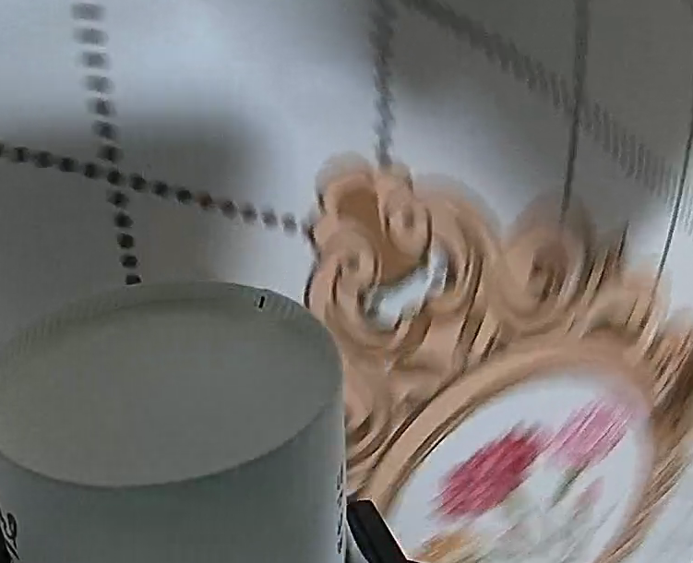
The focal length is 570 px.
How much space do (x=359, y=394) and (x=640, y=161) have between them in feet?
0.356

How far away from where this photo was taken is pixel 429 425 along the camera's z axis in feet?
0.582

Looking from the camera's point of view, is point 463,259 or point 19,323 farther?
point 463,259

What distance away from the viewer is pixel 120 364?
76mm

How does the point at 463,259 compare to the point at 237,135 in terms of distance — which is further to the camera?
the point at 463,259

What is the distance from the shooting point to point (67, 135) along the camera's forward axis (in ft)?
0.330

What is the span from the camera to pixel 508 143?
0.133 metres

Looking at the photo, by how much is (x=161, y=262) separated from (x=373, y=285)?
5.2cm

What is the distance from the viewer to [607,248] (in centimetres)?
16.0

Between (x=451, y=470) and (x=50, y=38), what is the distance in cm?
18.0

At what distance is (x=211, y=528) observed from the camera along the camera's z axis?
2.44 inches

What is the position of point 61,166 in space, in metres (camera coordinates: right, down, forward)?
(-0.056, -0.025, 0.103)

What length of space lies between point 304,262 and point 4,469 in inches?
3.37

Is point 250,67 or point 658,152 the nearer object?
point 250,67

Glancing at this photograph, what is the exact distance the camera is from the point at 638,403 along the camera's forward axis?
0.213m

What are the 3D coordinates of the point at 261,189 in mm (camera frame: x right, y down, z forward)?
(-18, -20, 120)

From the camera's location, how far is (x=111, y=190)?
109 millimetres

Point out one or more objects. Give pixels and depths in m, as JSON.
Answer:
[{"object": "white paper cup", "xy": [177, 503], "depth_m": 0.059}]
